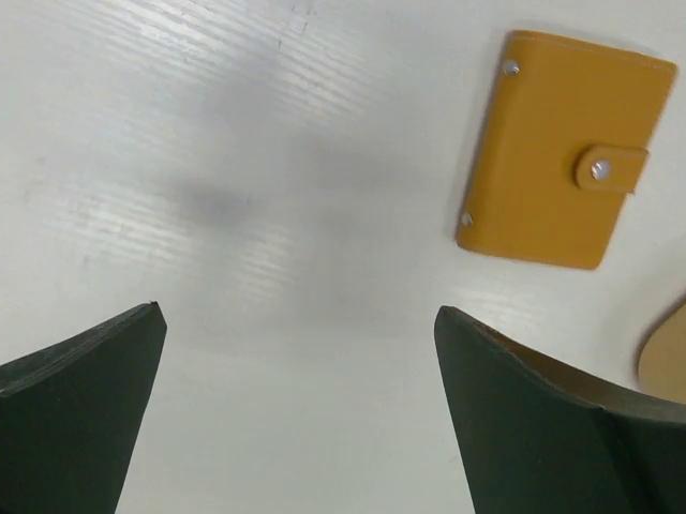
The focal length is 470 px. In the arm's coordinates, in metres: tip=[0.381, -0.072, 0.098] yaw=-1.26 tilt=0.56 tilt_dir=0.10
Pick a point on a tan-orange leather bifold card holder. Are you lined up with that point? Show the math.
Tan-orange leather bifold card holder: pixel (581, 91)
Going straight down, the gripper lands at: (284, 233)
Error right in the picture ≈ 0.137 m
Error up in the picture ≈ 0.069 m
Picture right, in the arm's axes = (cos(yaw), sin(yaw)) = (cos(-1.26), sin(-1.26)) = (0.306, -0.952)
Picture up, in the arm's axes = (-sin(yaw), cos(yaw)) = (0.952, 0.306)
Move = error right × picture right + error up × picture up = 0.137 × (0.306, -0.952) + 0.069 × (0.952, 0.306) = (0.108, -0.109) m
New position = tip + move = (0.381, -0.072) + (0.108, -0.109) = (0.489, -0.181) m
Distance to move = √(0.108² + (-0.109)²) = 0.153 m
Lined up (within 0.02 m)? 0.153 ≥ 0.02, so no
